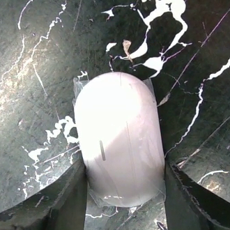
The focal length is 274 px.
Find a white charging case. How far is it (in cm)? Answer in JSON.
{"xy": [118, 141], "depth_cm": 12.9}
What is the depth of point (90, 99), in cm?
12.8
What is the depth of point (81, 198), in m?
0.124
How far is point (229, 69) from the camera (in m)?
0.142
